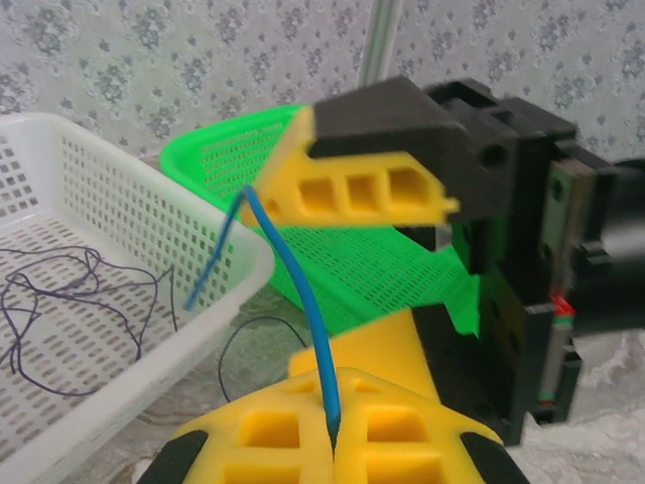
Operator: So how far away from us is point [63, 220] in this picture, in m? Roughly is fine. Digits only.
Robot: 0.44
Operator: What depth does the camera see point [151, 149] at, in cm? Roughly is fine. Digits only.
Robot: 60
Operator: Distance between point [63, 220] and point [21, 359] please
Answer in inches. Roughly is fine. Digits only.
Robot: 7
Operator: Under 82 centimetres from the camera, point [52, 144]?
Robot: Yes
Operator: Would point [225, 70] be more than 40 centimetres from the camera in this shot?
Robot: Yes
